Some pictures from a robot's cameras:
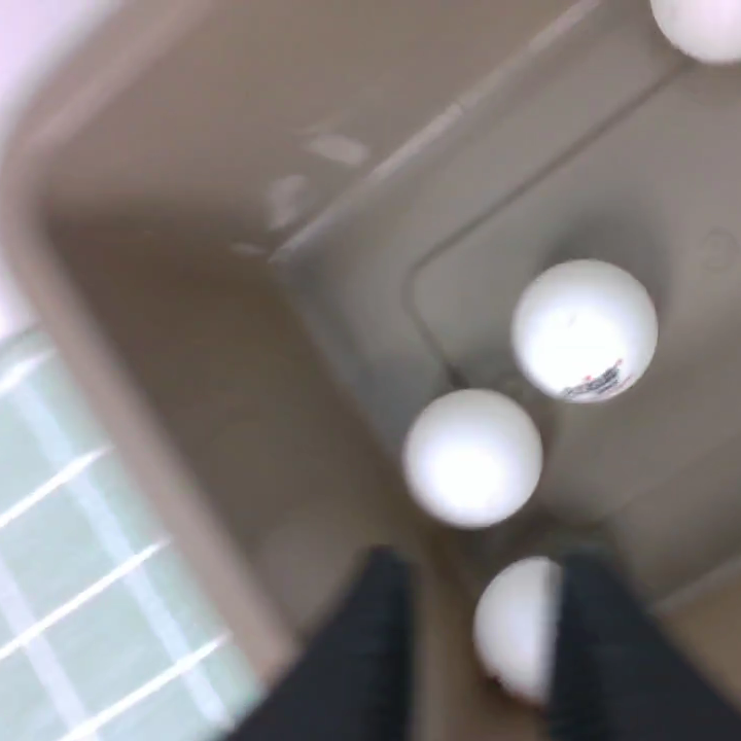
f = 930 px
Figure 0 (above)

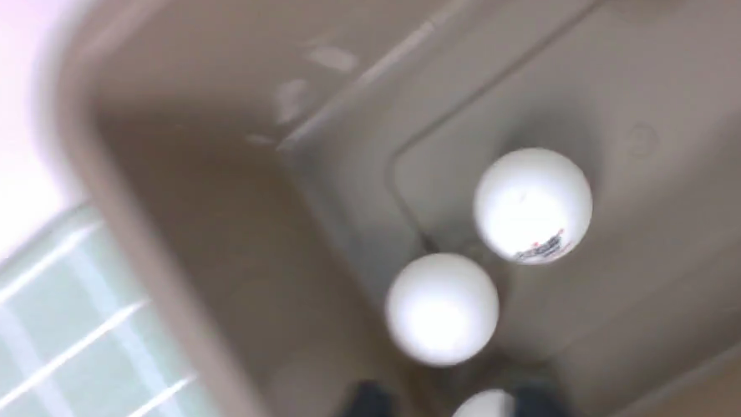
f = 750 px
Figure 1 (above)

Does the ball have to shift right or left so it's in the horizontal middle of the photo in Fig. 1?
left

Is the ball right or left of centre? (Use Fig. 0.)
right

